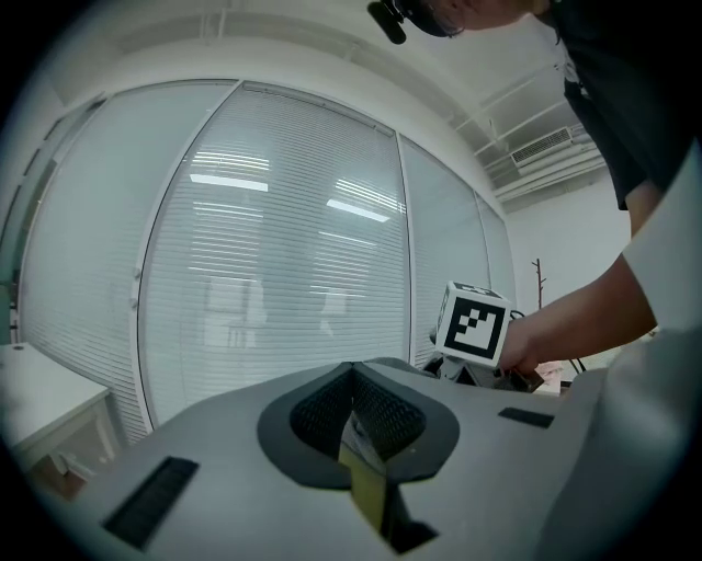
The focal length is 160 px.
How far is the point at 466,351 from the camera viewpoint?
13.0 centimetres

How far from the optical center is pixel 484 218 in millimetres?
1440

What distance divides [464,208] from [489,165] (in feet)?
5.97

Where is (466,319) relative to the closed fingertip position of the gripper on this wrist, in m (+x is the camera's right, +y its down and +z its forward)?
(0.100, -0.017, 0.026)

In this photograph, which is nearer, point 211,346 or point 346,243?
point 211,346

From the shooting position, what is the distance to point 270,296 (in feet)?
1.73

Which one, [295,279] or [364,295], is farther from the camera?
[364,295]

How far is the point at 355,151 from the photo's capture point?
0.77 m

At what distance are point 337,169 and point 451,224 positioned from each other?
880 mm

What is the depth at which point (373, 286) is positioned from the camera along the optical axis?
2.321 feet

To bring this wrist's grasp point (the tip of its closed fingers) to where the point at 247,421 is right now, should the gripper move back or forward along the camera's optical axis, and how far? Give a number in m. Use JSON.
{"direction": "back", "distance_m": 0.066}

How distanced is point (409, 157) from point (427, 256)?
0.75 metres

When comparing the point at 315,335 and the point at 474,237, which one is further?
the point at 474,237

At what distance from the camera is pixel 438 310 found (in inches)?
34.20

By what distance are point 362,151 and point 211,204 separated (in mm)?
801

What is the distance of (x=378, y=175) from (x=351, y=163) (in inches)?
6.55

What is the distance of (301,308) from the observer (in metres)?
0.57

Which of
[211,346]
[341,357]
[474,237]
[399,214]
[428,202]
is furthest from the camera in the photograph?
[474,237]

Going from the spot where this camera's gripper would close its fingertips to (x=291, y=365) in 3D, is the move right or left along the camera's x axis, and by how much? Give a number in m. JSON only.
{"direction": "left", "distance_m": 0.221}

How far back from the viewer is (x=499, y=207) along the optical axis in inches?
75.07

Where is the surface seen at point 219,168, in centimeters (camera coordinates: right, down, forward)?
(-52.1, -44.9, 47.3)

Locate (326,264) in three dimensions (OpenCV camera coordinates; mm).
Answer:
(-98, -65, 629)

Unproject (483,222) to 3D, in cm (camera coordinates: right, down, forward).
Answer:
(135.8, -60.6, 139.8)

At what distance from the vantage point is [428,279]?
33.83 inches

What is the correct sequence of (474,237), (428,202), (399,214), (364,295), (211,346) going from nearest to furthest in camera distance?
1. (211,346)
2. (364,295)
3. (399,214)
4. (428,202)
5. (474,237)

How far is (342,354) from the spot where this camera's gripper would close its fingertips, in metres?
0.56

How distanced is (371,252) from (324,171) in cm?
43.6
